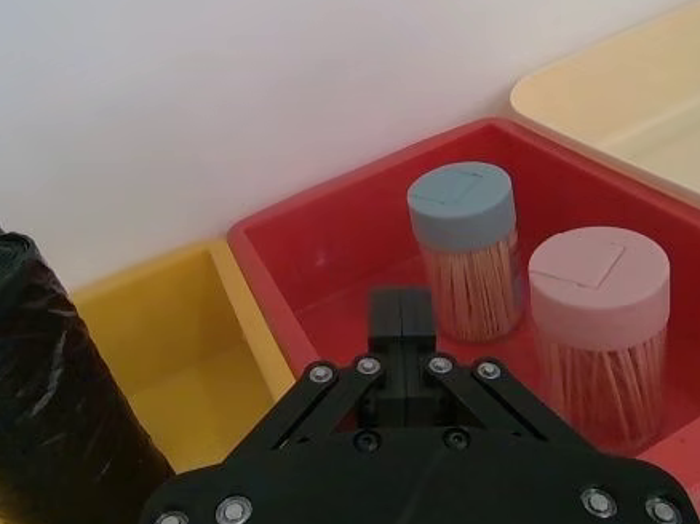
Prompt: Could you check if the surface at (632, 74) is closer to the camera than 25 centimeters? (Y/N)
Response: N

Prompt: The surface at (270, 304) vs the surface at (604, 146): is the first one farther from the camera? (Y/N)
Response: N

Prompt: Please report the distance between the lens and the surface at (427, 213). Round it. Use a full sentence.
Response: The distance from the camera to the surface at (427, 213) comes out to 28 centimeters.

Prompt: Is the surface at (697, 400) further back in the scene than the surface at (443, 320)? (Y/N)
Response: N

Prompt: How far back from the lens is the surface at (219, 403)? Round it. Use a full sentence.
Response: The range from the camera to the surface at (219, 403) is 33 centimeters.

